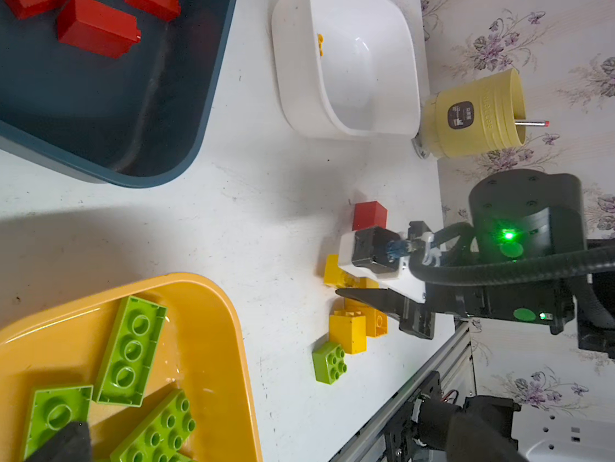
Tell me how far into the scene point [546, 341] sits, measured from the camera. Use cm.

80 centimeters.

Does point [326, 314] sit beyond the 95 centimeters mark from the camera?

No.

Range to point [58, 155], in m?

0.17 meters.

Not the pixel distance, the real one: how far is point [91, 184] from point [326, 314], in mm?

292 millimeters.

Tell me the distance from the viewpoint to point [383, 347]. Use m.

0.55 meters.

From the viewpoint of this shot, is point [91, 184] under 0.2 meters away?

No.

